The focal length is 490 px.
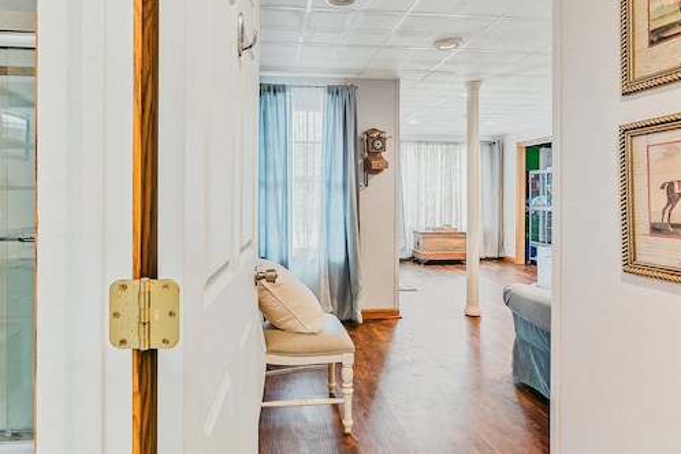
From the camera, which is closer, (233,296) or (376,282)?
(233,296)

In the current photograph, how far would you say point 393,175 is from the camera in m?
5.12

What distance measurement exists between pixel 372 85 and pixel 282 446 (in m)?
3.68

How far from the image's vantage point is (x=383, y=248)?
16.9 ft

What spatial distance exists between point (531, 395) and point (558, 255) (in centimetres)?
151

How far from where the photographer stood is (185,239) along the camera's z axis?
0.69 m

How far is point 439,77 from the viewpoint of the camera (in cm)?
500

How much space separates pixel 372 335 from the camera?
4.52 meters

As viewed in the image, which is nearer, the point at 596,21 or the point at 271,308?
the point at 596,21

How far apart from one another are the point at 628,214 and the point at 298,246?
3.72m

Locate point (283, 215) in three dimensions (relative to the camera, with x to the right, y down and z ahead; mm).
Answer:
(-568, -118, 4966)

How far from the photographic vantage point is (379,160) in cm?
497

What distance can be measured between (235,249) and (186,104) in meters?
0.52

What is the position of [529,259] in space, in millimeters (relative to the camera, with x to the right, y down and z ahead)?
(3622, 612, 9392)

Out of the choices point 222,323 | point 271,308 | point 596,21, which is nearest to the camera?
point 222,323

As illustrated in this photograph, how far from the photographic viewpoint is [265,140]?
194 inches

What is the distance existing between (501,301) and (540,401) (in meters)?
3.01

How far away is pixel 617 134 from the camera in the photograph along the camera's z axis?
1630 mm

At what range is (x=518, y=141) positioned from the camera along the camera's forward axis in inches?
364

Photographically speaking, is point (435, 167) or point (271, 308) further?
point (435, 167)

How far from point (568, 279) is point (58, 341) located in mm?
1776

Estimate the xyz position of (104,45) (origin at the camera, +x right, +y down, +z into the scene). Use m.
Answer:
(-0.31, -0.24, 0.64)

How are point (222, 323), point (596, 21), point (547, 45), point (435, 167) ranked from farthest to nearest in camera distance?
point (435, 167) → point (547, 45) → point (596, 21) → point (222, 323)
